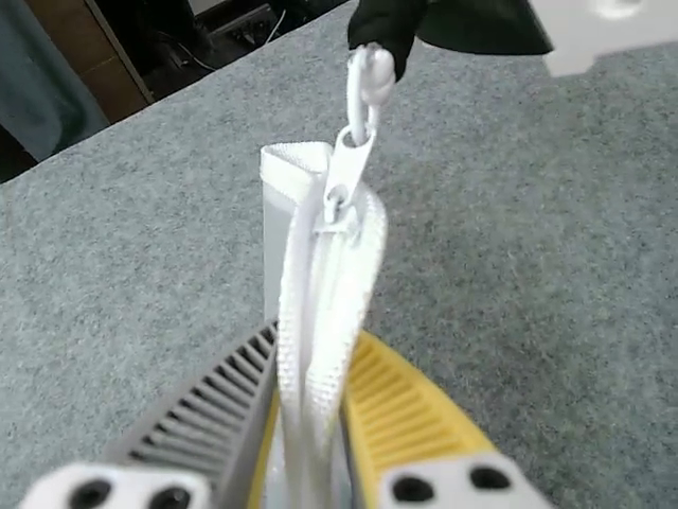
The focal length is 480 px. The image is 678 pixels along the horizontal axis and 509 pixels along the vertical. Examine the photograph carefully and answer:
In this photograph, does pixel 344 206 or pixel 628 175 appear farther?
pixel 628 175

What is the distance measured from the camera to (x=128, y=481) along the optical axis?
69mm

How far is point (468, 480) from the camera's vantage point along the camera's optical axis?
73 mm

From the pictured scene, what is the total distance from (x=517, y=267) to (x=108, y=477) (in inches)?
12.88

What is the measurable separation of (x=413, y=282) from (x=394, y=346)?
0.169 feet

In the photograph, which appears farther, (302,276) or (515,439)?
(515,439)

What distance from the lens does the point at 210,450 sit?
8.1cm

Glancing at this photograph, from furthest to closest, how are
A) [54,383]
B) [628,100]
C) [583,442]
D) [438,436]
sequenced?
[628,100] > [54,383] > [583,442] > [438,436]

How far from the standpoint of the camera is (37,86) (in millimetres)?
1138

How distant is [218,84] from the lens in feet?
1.70

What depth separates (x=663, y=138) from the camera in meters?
0.39

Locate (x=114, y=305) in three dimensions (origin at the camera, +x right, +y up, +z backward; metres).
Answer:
(-0.170, -0.047, -0.386)

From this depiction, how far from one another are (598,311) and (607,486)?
10.9cm

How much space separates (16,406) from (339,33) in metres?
0.46

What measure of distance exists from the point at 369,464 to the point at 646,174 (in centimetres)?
39.1

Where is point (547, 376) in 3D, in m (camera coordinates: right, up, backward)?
(0.140, -0.082, -0.308)

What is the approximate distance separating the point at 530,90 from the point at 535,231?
0.16m

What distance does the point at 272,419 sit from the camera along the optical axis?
0.328ft

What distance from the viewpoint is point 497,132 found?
0.42 metres

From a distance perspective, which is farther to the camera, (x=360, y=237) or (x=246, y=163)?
(x=246, y=163)

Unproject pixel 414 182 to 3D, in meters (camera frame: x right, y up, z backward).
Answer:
(0.074, 0.054, -0.405)

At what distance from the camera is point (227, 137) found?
472mm

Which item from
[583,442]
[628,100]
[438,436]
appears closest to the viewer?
[438,436]
